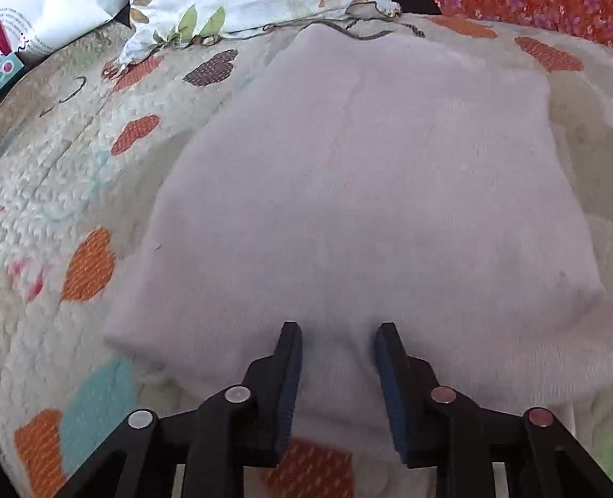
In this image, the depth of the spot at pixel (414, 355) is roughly 106 millimetres.
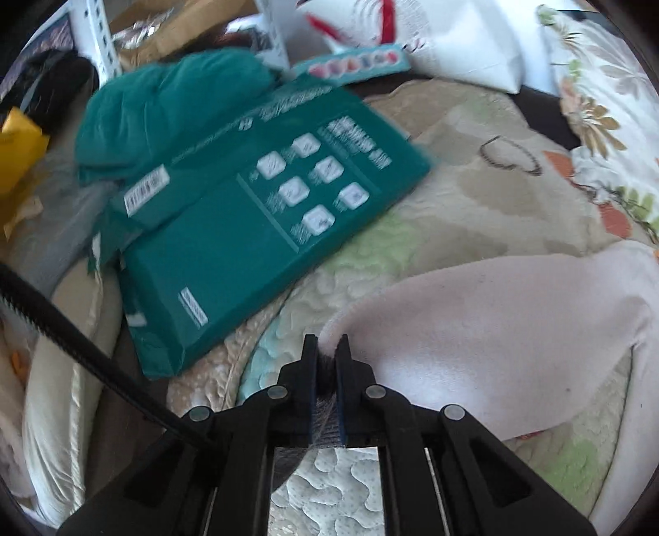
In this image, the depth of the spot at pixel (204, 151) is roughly 208 millimetres.
